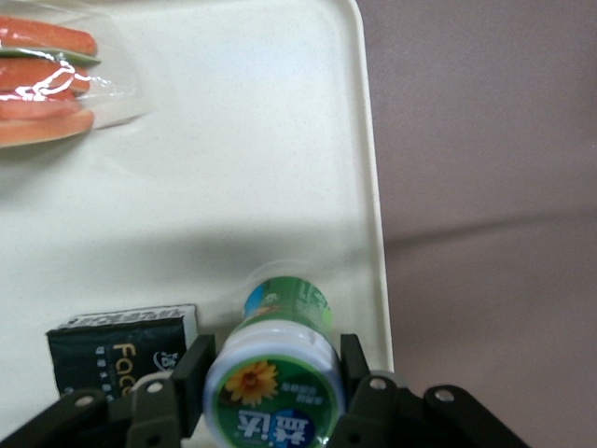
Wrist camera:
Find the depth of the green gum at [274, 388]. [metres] Approximately 0.131 m.
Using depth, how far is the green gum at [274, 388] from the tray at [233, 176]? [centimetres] I'd say 11.6 cm.
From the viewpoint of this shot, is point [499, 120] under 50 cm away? Yes.
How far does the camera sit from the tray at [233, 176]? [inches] I'd estimate 8.0 in.
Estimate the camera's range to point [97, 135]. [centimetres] That's 19.8 cm.
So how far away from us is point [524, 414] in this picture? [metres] Roughly 0.230 m.
